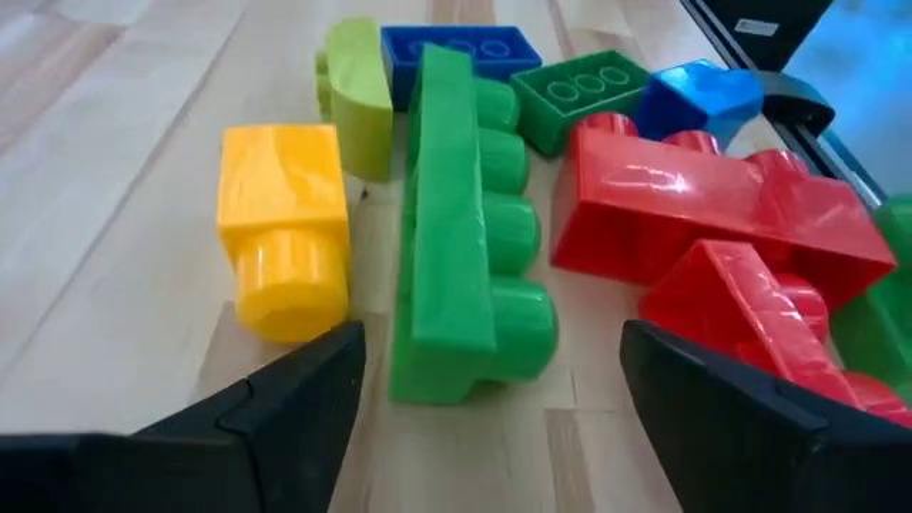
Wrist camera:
1. The long green plastic brick at (476, 318): offset from the fingertips, in the hand frame in inches? Answer in a sentence.
I can touch the long green plastic brick at (476, 318) with my fingertips by moving 0.3 inches left, 0.4 inches up and 0.4 inches back.
